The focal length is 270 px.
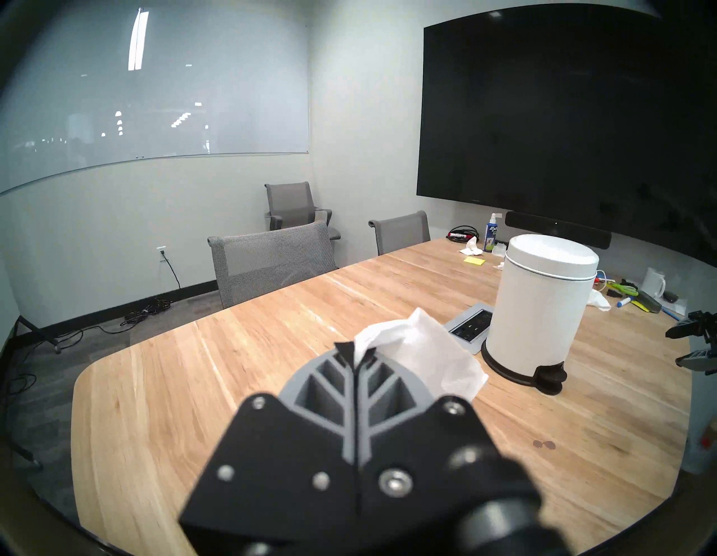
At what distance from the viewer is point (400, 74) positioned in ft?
5.363

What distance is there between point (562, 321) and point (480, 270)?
64.5 cm

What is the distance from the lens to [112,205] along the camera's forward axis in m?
1.763

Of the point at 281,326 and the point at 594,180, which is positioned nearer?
the point at 281,326

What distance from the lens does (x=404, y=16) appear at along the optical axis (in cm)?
146.3

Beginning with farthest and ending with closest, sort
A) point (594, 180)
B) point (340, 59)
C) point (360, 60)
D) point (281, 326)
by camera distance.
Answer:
point (340, 59) → point (360, 60) → point (594, 180) → point (281, 326)

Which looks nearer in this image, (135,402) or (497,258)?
(135,402)

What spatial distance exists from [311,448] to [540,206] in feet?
4.622

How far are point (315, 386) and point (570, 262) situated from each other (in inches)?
19.01

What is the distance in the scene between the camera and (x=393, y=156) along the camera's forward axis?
73.75 inches

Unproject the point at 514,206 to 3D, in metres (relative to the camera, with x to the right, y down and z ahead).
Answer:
(0.746, -0.331, 1.232)

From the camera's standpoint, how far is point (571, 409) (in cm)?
44.0

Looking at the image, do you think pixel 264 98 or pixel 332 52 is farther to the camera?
pixel 264 98

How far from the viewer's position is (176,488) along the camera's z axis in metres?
0.312

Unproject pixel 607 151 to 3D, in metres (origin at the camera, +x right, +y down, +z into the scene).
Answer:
(0.976, -0.483, 0.862)

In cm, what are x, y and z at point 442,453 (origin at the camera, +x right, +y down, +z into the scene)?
(2.0, 4.1, 5.9)

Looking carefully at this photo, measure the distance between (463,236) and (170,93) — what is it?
233.2cm

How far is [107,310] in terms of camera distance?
6.271ft

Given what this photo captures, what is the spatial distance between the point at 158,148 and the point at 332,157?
4.685 ft

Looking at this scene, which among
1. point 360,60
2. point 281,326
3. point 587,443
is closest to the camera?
point 587,443

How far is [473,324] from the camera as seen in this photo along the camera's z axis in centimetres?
71.5

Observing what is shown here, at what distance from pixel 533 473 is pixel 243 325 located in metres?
0.687

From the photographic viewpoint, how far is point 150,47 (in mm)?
1513
